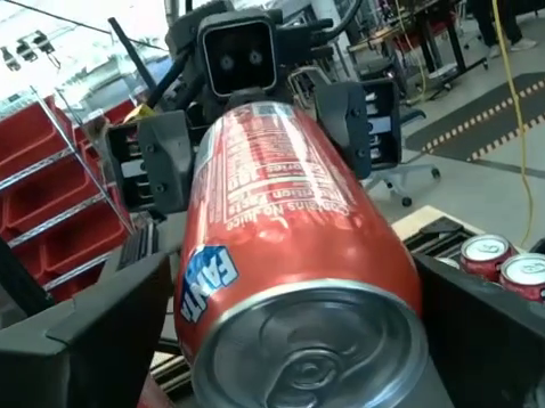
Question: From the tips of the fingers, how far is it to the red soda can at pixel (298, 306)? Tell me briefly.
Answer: The red soda can at pixel (298, 306) is located 33 mm from the end effector's fingertips.

